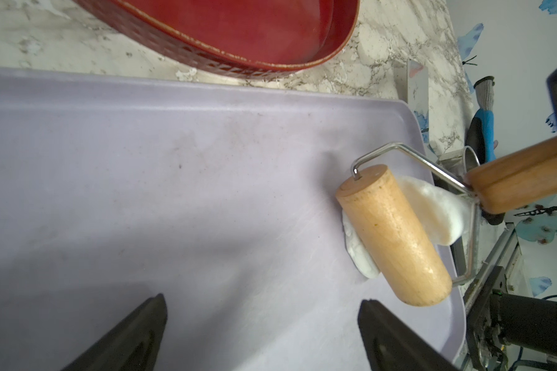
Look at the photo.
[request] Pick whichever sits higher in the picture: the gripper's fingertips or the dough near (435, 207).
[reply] the dough near (435, 207)
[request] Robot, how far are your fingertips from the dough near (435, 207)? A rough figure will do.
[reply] about 0.14 metres
